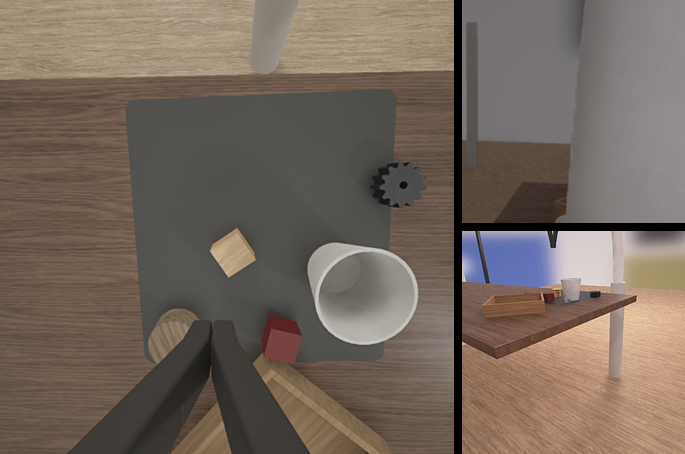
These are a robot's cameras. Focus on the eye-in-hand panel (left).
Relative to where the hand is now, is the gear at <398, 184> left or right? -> Right
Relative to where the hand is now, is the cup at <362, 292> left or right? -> Right
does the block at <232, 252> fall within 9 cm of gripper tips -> No
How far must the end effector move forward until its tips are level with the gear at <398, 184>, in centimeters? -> 18.5 cm
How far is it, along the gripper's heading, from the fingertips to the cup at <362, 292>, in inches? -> 7.6 in
